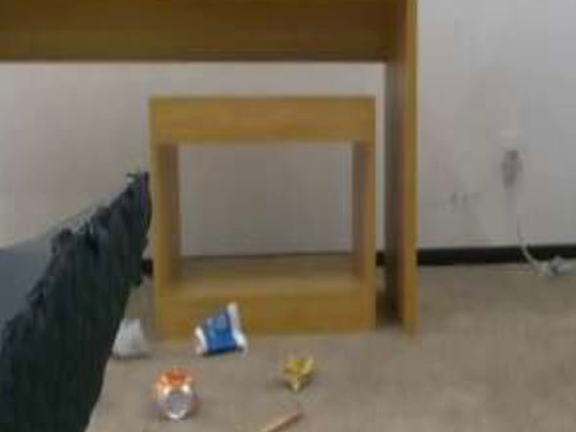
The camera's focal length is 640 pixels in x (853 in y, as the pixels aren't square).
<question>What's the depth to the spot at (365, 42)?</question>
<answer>1924 mm</answer>
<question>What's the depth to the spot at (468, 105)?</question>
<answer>2247 mm</answer>
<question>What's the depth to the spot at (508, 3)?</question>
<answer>2215 mm</answer>
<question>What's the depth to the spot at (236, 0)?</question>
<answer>1903 mm</answer>
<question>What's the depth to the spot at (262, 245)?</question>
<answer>2262 mm</answer>
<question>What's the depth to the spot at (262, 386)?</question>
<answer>1394 mm</answer>
